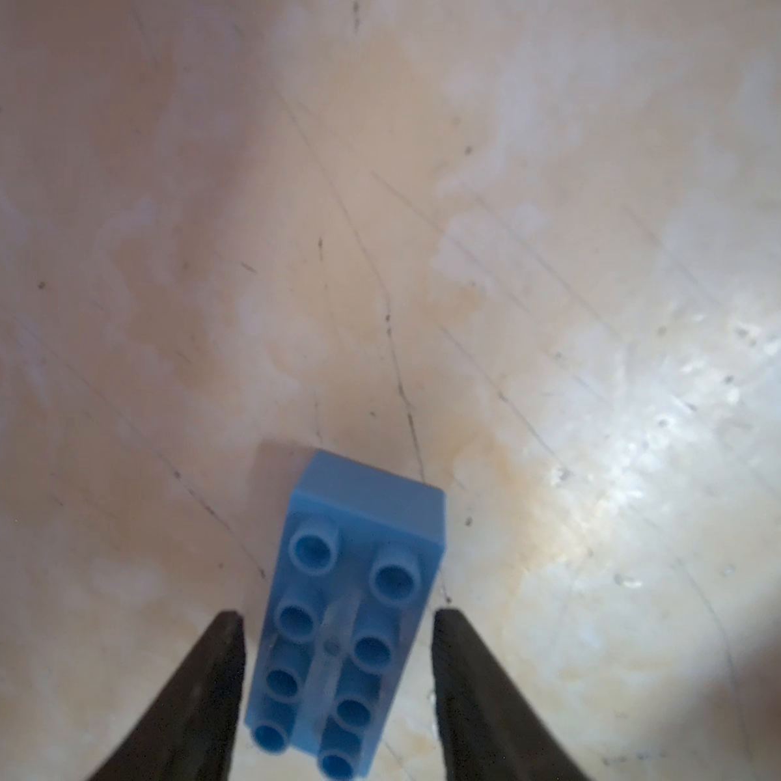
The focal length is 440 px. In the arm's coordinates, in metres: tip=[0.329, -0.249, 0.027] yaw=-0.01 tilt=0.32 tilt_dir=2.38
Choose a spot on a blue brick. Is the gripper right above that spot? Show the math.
Blue brick: at (346, 608)
Spot straight below the gripper: (336, 634)
Error right in the image ≈ 0.003 m
Error up in the image ≈ 0.010 m
Image right, in the arm's axes = (cos(yaw), sin(yaw)) = (cos(-0.01), sin(-0.01)) = (1.000, -0.010)
Image up, in the arm's axes = (-sin(yaw), cos(yaw)) = (0.010, 1.000)
Move = error right × image right + error up × image up = 0.003 × (1.000, -0.010) + 0.010 × (0.010, 1.000) = (0.003, 0.010) m
New position = tip + move = (0.329, -0.249) + (0.003, 0.010) = (0.332, -0.239) m
Distance to move = √(0.003² + 0.010²) = 0.010 m
Lined up (within 0.02 m)? 0.010 < 0.02, so yes
